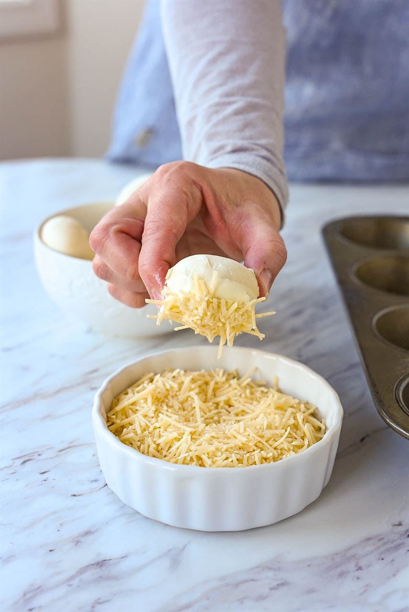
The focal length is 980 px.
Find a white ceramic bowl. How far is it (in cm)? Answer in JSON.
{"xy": [220, 485], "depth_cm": 46.2}
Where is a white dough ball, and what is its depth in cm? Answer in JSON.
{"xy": [204, 270], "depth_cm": 49.7}
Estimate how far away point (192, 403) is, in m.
0.531
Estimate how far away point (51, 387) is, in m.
0.597
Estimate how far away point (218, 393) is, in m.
0.545
